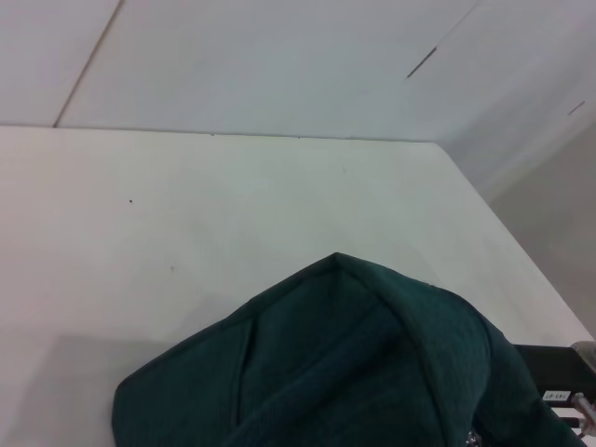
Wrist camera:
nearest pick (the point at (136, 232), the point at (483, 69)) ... the point at (136, 232)
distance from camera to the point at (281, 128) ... 0.585 metres
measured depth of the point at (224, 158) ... 0.519 metres
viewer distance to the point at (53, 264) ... 0.340 metres
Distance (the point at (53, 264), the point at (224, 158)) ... 0.214 metres
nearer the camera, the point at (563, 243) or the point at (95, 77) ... the point at (95, 77)
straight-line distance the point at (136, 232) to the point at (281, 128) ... 0.237 metres
